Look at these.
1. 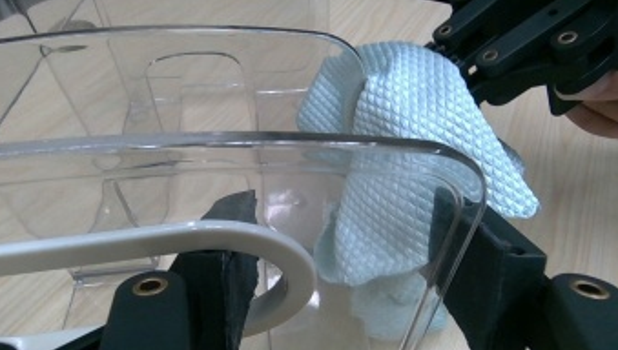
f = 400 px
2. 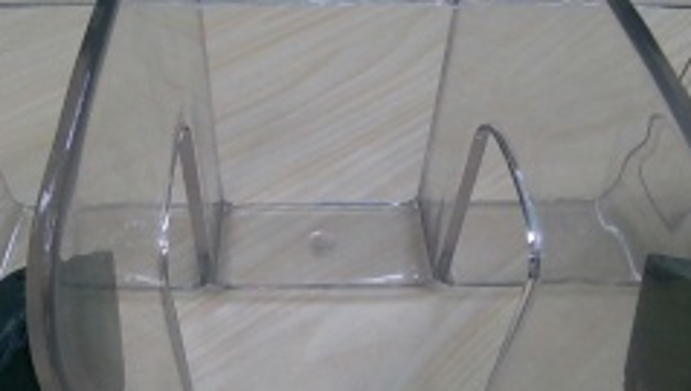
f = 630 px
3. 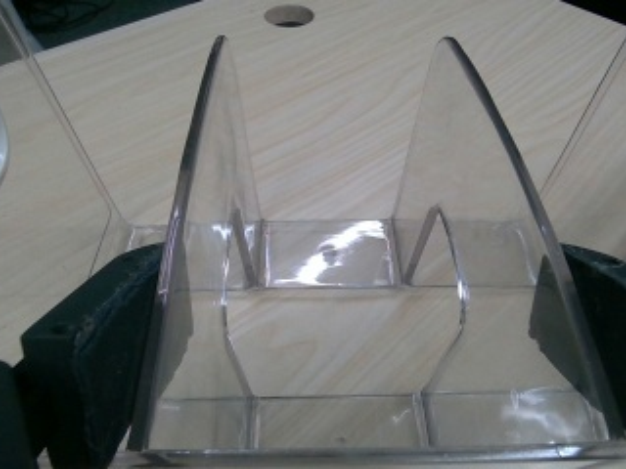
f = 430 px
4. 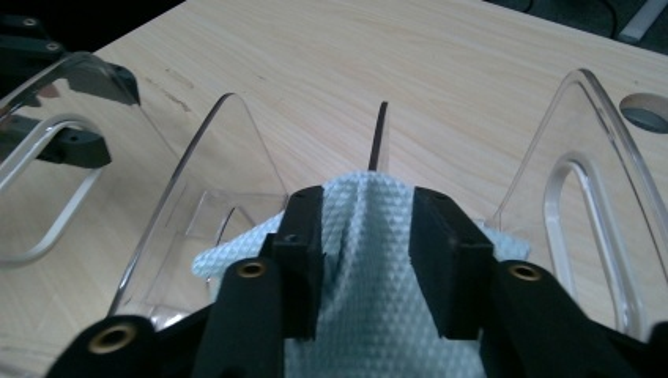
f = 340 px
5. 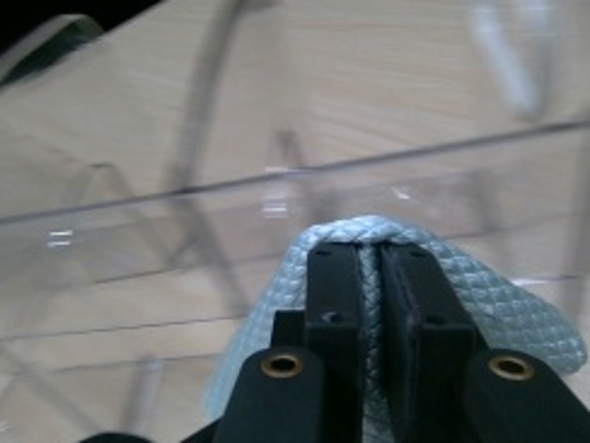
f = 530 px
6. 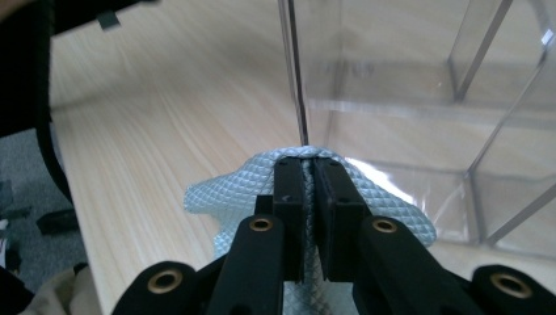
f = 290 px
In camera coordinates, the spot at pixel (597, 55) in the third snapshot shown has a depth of 0.378m.
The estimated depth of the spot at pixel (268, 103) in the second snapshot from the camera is 0.299m.
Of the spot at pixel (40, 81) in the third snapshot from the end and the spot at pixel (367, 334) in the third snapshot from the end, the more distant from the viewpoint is the spot at pixel (40, 81) in the third snapshot from the end.
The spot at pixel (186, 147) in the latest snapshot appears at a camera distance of 0.196m.
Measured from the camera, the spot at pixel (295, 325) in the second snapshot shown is 0.210m away.
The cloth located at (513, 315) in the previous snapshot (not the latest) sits 0.099m from the camera.
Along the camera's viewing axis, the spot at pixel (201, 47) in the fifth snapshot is 0.500m out.
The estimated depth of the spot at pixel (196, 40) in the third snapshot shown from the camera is 0.394m.
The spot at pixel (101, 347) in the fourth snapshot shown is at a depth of 0.050m.
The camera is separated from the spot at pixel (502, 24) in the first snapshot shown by 0.156m.
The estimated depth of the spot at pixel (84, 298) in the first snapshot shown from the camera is 0.197m.
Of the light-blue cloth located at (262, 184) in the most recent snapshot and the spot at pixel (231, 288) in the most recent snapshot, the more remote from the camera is the light-blue cloth located at (262, 184) in the most recent snapshot.
